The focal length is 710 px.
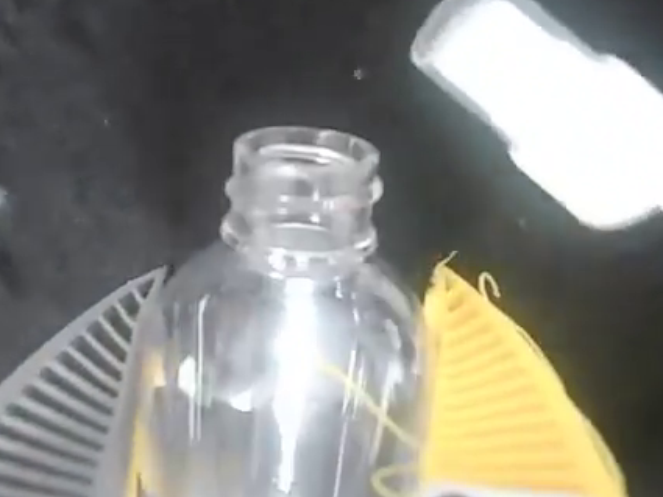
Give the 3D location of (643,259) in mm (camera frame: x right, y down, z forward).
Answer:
(61, 2, 146)

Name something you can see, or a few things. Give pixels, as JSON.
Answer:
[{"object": "clear bottle", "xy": [292, 373]}]

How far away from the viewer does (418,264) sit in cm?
14.4

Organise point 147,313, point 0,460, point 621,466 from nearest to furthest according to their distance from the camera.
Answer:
1. point 0,460
2. point 147,313
3. point 621,466

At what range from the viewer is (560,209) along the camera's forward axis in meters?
0.140

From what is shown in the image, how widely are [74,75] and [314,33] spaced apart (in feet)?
0.140

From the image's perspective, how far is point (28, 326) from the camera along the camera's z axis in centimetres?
14.3

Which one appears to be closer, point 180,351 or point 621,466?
point 180,351

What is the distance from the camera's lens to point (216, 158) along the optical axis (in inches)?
5.09

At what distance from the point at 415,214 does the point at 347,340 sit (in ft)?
0.134

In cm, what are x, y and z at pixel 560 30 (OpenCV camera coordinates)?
(3.9, -3.7, 12.2)

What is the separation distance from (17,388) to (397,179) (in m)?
0.075

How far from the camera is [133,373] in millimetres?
103

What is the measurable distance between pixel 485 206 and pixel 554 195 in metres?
0.013

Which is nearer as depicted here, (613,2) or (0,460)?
(0,460)

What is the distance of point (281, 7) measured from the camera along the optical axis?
0.384 feet

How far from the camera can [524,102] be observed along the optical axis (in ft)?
0.418

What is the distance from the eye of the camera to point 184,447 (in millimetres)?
104
